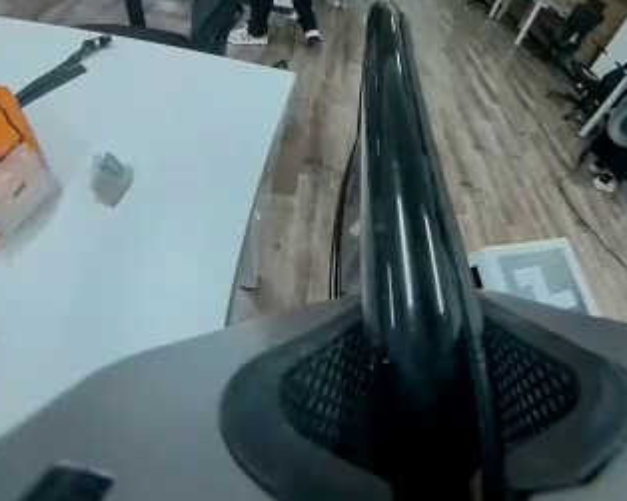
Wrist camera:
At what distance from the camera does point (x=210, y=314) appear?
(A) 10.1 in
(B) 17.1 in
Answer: A
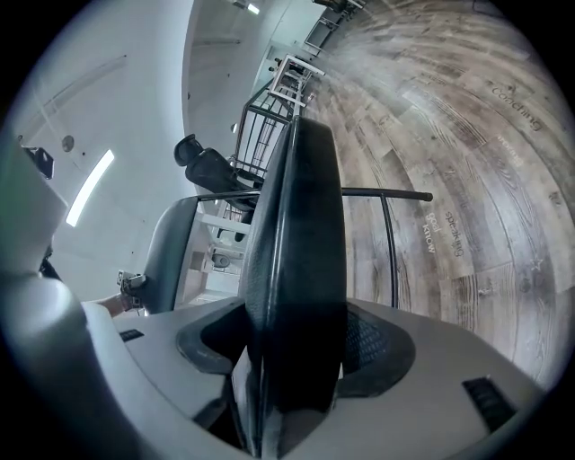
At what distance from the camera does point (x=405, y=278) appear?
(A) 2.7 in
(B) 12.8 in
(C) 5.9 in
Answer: B
